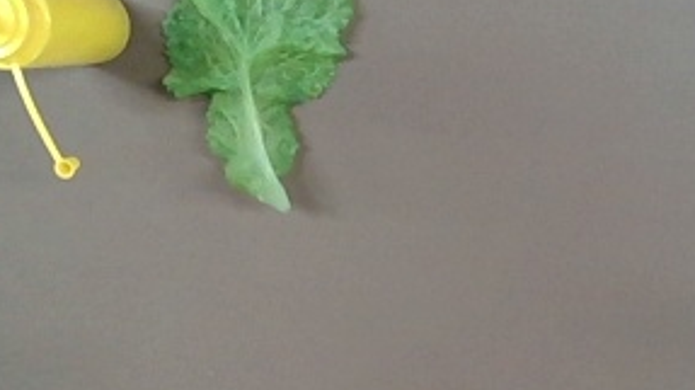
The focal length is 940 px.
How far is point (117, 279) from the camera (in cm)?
62.8
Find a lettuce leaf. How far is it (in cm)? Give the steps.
Position in the image: (253, 52)
Endpoints: (164, 26), (327, 88)
Size in the image = sqrt((327 - 164)^2 + (88 - 26)^2) = 174 px
True size: about 10.8 cm
Distance from the camera = focal length * true size / size in the image = 940 * 10.8 / 174 = 58.3 cm
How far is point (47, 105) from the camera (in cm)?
60.5
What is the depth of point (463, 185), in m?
0.606
